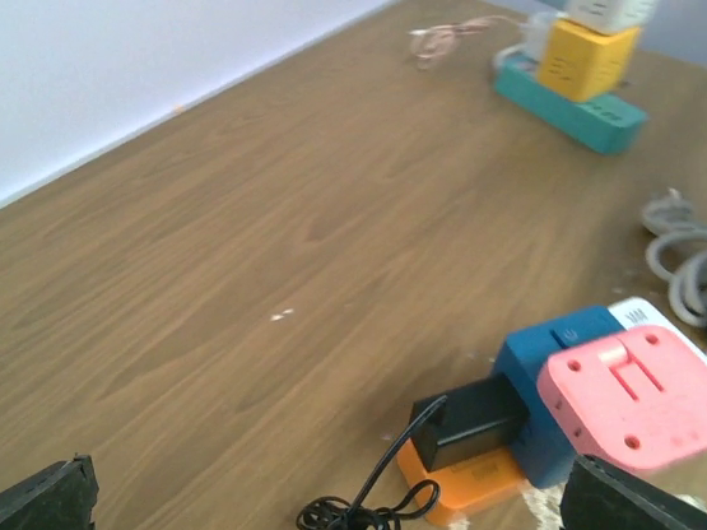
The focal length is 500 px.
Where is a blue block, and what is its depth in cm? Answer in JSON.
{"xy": [605, 121], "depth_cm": 47.7}
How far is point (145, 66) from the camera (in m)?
0.484
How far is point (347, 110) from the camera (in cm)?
53.5
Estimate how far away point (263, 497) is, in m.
0.277
